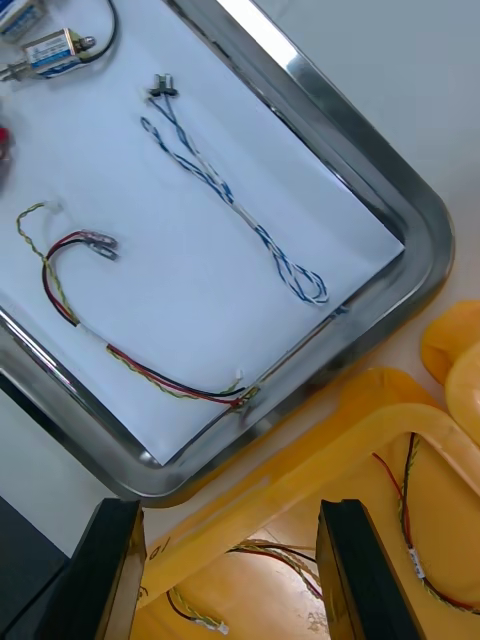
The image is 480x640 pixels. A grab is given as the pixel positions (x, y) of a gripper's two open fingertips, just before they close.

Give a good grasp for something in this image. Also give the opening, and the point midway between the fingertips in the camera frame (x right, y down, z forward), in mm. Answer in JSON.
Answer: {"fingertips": [[54, 18], [78, 91]], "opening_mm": 38, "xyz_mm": [-92, -147, 217]}

